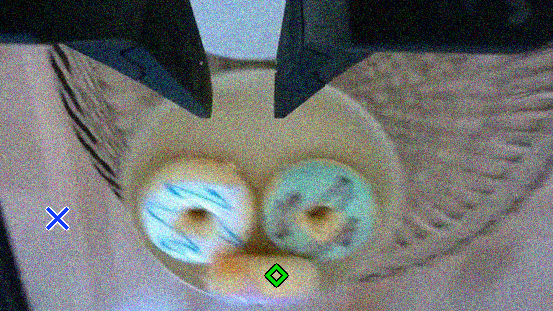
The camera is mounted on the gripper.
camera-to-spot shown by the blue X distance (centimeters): 25
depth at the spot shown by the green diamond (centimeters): 18
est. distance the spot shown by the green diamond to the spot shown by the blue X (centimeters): 21
